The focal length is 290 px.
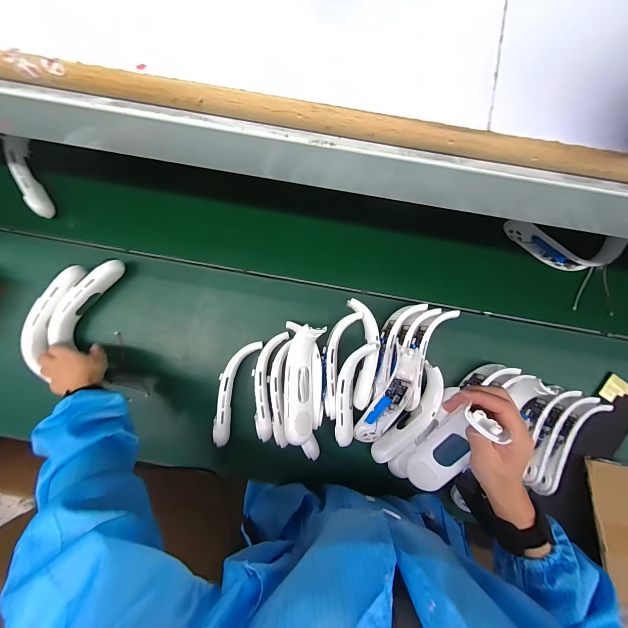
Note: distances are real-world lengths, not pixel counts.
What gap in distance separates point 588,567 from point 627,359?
2.953 feet

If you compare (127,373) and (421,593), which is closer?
(421,593)

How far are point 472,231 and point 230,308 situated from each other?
0.54 meters

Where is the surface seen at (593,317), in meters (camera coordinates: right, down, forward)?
(0.569, 0.008, 0.588)

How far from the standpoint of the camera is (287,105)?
124 mm

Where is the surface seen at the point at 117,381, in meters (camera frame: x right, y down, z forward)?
(-0.379, 0.130, 0.557)

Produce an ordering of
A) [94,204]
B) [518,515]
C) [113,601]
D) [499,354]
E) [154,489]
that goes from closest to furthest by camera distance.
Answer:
[113,601] < [518,515] < [154,489] < [499,354] < [94,204]

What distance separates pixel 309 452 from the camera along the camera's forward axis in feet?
1.69

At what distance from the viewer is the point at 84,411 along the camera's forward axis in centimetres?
35.8

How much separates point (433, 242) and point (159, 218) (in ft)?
2.25

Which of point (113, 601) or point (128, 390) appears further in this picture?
point (128, 390)

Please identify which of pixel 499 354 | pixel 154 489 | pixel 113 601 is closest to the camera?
pixel 113 601

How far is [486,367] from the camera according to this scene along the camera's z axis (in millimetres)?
559

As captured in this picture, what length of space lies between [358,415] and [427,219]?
49.2cm

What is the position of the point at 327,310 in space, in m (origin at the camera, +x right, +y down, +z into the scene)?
(0.026, -0.006, 0.571)

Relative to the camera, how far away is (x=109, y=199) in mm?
652

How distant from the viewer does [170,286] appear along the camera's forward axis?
56.4 cm

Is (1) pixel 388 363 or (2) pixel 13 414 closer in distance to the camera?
(1) pixel 388 363

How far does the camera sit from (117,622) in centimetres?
20.2

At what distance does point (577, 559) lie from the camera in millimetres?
294

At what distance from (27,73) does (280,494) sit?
1.813ft

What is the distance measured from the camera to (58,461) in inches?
12.61

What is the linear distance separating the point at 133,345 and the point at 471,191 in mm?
674
